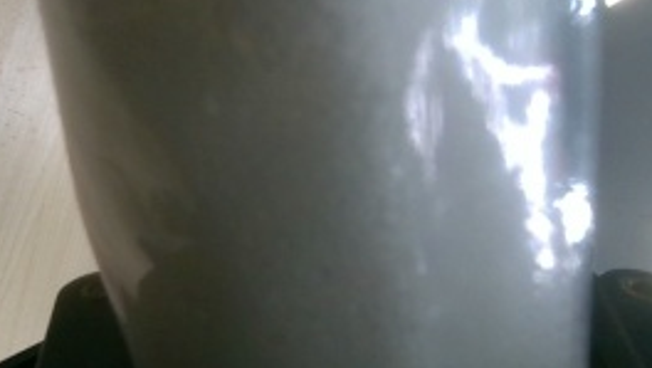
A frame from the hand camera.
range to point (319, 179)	0.053 m
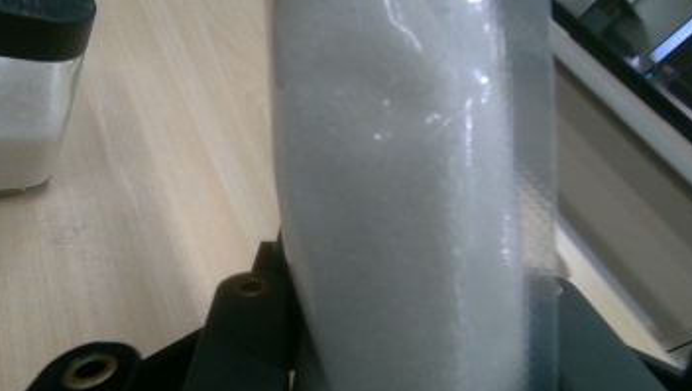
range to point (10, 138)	0.138 m
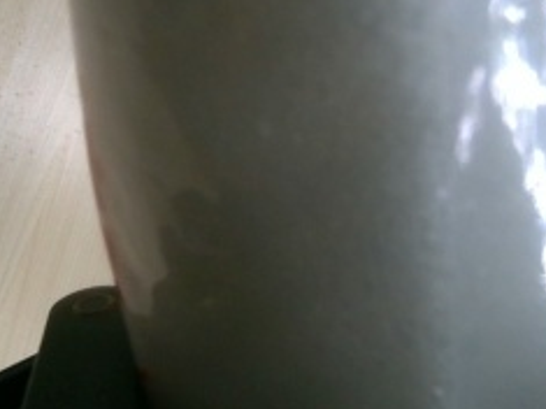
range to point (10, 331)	0.301 m
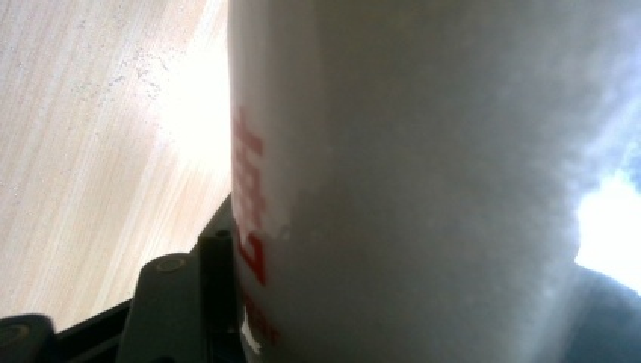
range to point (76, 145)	0.169 m
